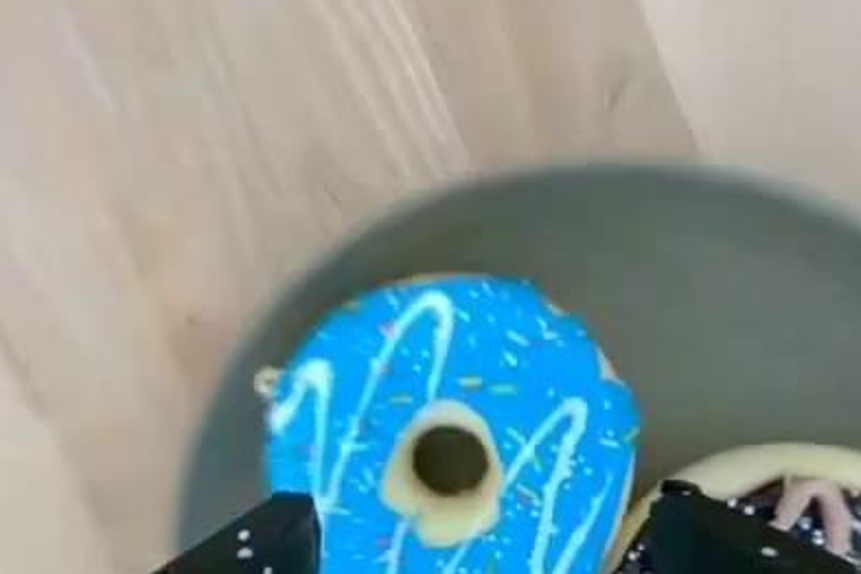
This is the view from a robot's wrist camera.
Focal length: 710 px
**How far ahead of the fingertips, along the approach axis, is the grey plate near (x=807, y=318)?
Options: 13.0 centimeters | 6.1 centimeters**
6.1 centimeters

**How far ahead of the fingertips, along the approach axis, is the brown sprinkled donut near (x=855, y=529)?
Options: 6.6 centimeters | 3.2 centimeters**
3.2 centimeters

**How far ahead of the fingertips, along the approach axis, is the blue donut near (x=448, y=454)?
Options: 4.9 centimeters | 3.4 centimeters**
4.9 centimeters

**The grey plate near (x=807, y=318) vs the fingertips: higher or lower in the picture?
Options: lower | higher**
higher

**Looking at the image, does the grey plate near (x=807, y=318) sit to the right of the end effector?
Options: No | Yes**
Yes

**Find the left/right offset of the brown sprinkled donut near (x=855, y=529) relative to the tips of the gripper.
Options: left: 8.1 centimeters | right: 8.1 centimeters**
right: 8.1 centimeters

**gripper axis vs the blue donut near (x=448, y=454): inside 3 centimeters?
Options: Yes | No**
Yes

